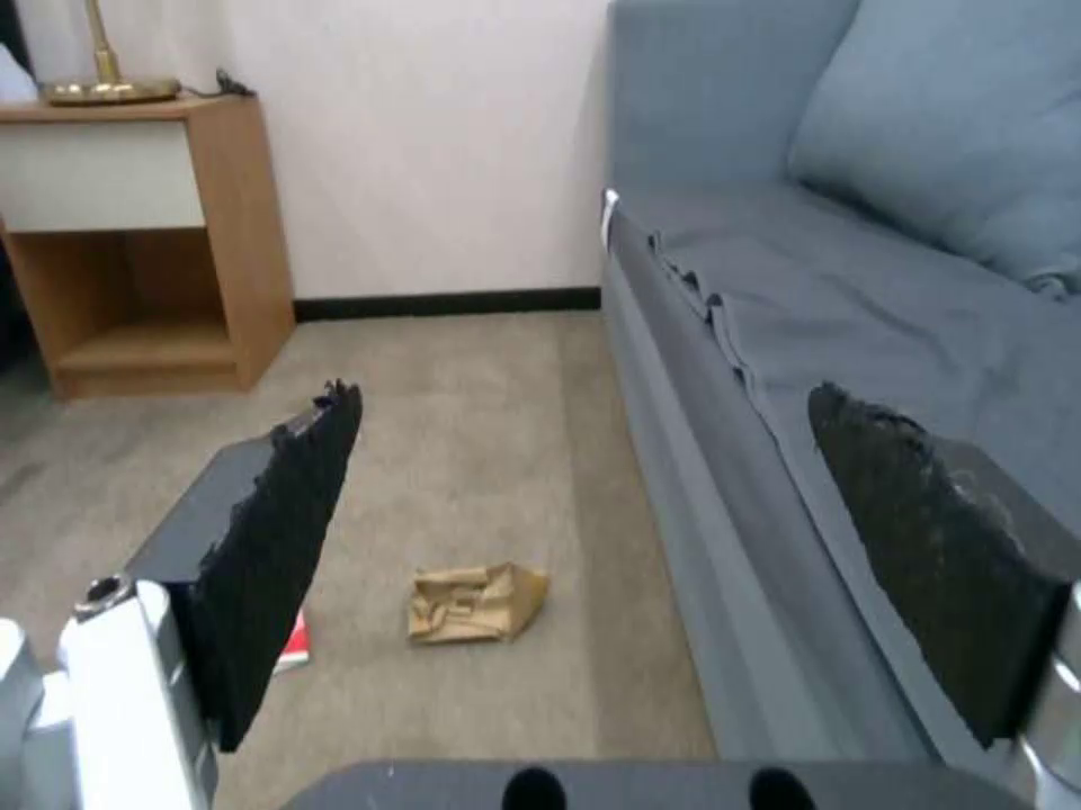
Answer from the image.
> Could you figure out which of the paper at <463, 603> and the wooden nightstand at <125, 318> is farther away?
The wooden nightstand, by depth.
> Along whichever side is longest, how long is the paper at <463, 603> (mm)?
around 175 mm
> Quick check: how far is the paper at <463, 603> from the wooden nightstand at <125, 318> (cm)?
Best guess: 117.2 cm.
